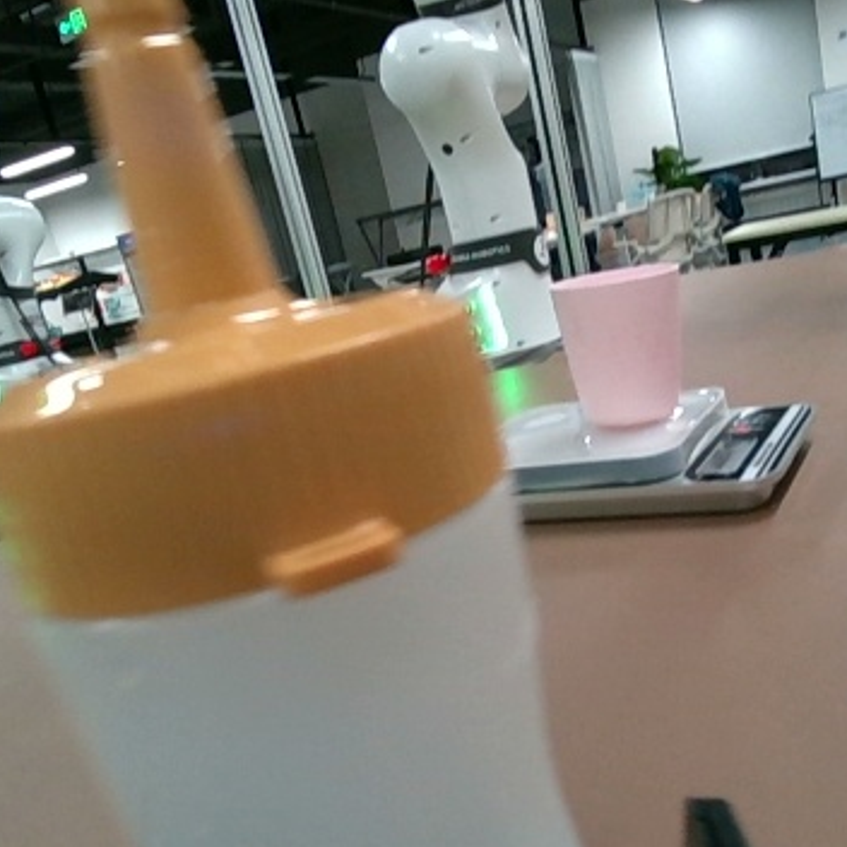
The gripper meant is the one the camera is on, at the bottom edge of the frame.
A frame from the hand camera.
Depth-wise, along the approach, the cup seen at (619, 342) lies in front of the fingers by 36 cm.
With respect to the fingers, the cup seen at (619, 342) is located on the right.
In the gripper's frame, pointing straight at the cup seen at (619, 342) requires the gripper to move up.
